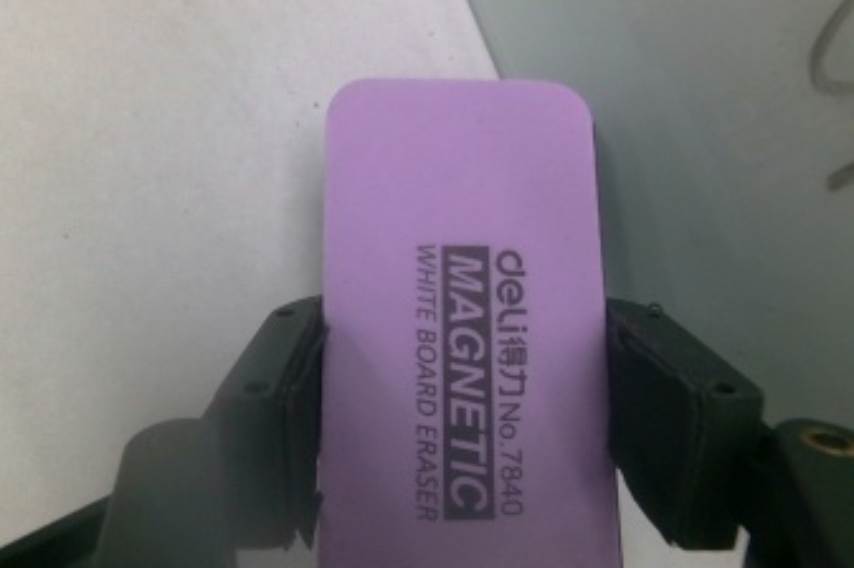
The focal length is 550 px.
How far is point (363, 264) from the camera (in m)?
0.083
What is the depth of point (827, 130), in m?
0.081
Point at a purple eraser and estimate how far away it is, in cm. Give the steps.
Location: (470, 508)
Edges: (328, 344), (604, 344)
Apparent span = 604 − 328 = 276 px
True span ≈ 4.1 cm
Distance from the camera = focal length × true span / apparent span = 550 × 4.1 / 276 = 8.2 cm
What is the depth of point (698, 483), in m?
0.067
